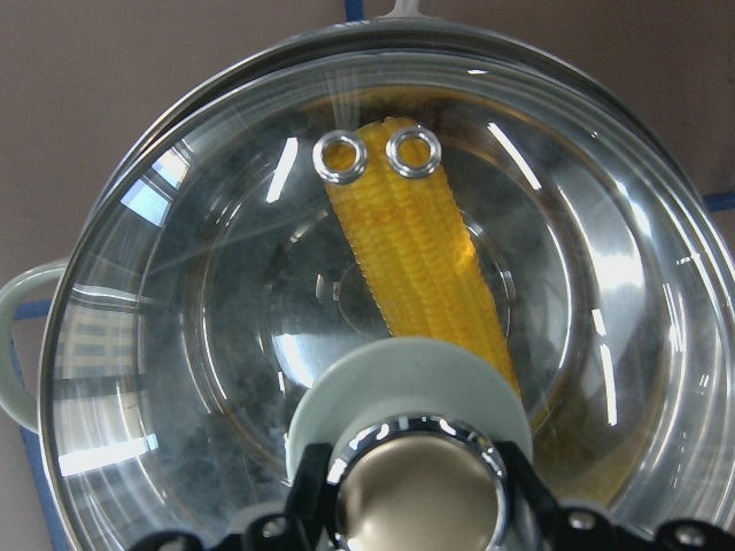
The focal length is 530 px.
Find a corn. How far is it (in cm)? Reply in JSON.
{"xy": [404, 229], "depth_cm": 22.0}
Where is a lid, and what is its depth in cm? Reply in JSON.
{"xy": [213, 293], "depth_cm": 24.4}
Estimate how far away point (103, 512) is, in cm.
18.8
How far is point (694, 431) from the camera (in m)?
0.197
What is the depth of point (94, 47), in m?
0.295
